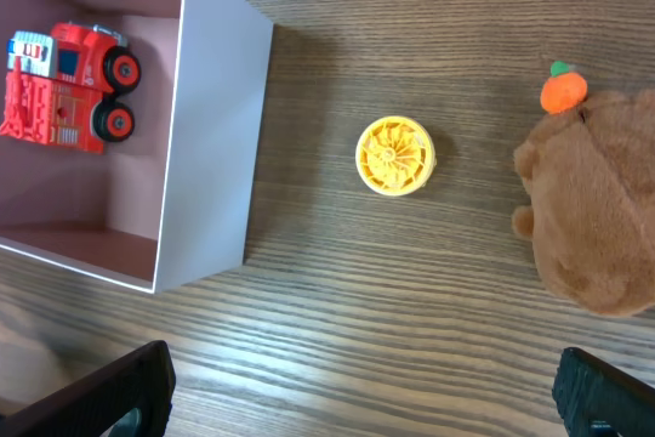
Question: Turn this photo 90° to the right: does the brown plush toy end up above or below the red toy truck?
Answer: below

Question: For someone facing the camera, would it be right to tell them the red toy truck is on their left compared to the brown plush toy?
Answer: no

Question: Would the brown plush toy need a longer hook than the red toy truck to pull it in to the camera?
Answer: no

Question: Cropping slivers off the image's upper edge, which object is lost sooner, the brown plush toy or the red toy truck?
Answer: the red toy truck

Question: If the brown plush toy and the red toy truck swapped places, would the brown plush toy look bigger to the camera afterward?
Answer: no

